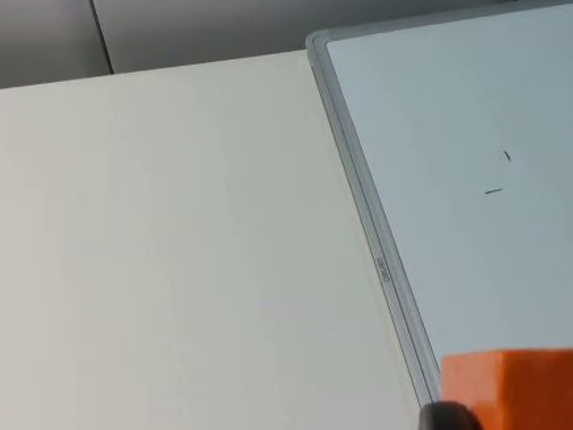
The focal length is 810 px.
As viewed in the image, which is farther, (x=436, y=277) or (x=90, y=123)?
(x=90, y=123)

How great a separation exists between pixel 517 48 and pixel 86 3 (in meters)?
0.38

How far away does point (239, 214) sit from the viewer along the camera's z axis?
596mm

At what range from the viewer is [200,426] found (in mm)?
475

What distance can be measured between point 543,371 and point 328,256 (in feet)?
1.50

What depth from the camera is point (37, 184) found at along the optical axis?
25.04 inches

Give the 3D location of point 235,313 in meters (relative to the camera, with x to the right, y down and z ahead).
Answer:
(-0.034, 0.064, 0.531)

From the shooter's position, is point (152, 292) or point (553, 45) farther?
point (553, 45)

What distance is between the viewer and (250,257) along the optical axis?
56.4 centimetres

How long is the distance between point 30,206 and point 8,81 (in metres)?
0.22

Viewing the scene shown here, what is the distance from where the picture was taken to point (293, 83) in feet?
2.31

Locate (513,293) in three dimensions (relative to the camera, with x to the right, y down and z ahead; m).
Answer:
(0.147, 0.051, 0.516)

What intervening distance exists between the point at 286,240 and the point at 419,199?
102 millimetres

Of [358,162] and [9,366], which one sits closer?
[9,366]

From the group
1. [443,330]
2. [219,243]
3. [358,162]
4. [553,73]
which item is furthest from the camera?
[553,73]

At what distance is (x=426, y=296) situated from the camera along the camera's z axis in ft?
1.71

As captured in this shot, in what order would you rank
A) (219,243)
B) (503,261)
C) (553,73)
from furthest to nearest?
(553,73), (219,243), (503,261)

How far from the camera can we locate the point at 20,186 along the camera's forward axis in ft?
2.08

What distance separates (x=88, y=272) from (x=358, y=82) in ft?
0.91

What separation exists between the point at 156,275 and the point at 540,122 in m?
0.32

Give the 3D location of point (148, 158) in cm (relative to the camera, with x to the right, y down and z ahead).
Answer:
(-10.8, -4.4, 64.8)

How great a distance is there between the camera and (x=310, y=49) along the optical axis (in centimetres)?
72.8

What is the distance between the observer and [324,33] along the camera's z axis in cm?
74.3
